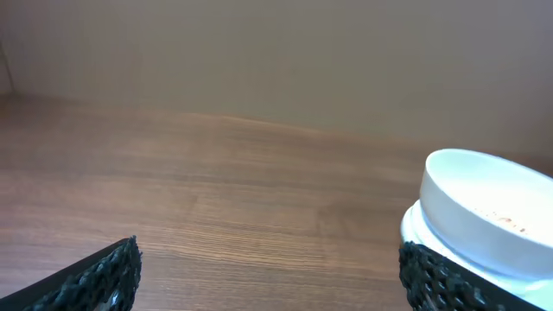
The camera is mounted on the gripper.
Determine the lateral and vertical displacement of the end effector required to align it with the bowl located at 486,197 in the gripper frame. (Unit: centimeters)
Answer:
27.6 centimeters to the right, 13.8 centimeters down
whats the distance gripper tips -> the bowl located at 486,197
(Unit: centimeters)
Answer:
38.9 centimeters
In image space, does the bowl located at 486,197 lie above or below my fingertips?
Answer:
above
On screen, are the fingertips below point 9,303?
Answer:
no
